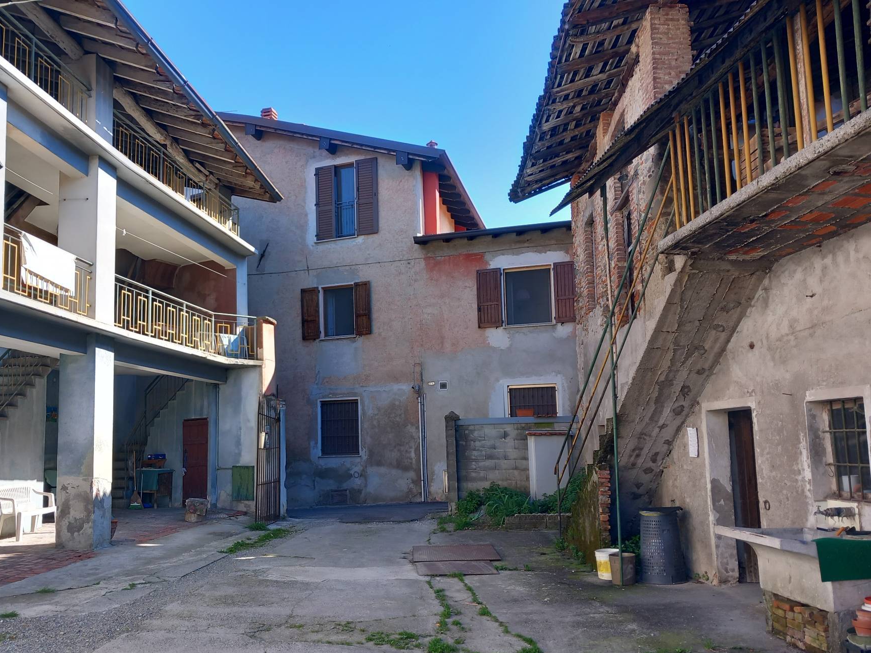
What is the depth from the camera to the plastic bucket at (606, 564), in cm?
793.8
